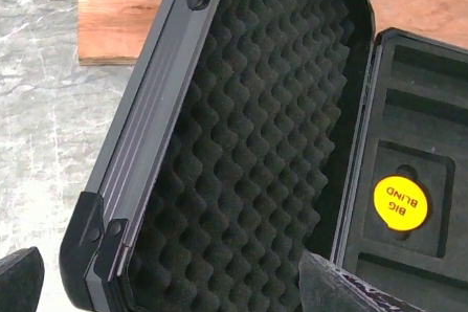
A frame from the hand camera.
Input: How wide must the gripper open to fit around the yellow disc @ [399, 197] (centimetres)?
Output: 4.8 centimetres
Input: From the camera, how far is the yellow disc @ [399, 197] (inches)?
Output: 15.2 inches
